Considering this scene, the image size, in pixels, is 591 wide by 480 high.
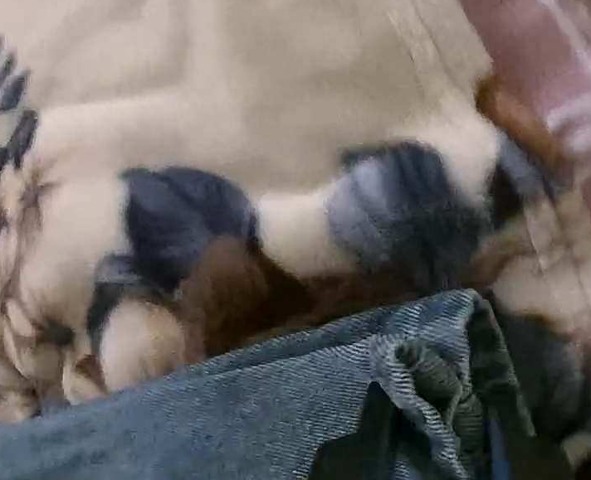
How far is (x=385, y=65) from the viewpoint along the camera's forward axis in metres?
0.130

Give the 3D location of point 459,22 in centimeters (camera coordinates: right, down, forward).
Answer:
(4.1, -6.0, 12.6)

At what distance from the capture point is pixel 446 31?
127 millimetres

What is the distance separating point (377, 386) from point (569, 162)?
72 mm

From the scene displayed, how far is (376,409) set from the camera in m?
0.089

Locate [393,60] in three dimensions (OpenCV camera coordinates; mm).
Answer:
(24, -48, 130)

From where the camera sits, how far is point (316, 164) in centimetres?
13.1

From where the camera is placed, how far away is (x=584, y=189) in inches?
4.33

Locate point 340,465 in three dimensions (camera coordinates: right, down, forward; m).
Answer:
(0.006, 0.036, 0.076)

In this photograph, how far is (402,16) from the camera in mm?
130

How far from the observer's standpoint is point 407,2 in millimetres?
130

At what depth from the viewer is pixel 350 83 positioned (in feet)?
0.433

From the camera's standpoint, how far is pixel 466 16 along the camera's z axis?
0.126 meters
